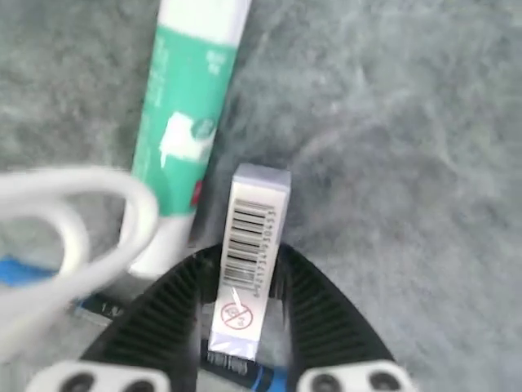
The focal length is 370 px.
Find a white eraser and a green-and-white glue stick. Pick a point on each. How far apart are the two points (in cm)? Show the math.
White eraser: at (259, 191), depth ≈ 10.0 cm
Green-and-white glue stick: at (200, 32), depth ≈ 9.1 cm
Offset across the image ≈ 4.1 cm
Depth offset = 10.0 − 9.1 = 0.9 cm
Straight-line distance = √(offset across the image² + depth offset²) = √(4.1² + 0.9²) = 4.2 cm
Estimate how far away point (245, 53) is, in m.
0.102
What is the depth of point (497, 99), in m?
0.105
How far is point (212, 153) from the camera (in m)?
0.113
